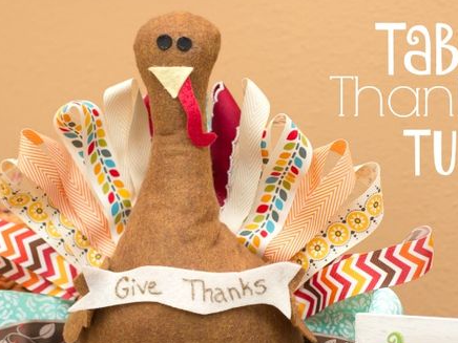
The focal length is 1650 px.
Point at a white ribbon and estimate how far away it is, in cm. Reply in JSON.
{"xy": [190, 287], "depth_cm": 103.1}
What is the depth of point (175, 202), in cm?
105.6
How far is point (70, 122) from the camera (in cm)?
110.6
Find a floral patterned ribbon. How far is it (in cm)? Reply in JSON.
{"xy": [276, 184], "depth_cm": 110.6}
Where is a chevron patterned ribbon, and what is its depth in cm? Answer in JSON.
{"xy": [13, 254], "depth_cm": 113.6}
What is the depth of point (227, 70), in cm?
133.2
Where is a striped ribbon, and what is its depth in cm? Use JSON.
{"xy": [246, 157], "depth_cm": 110.0}
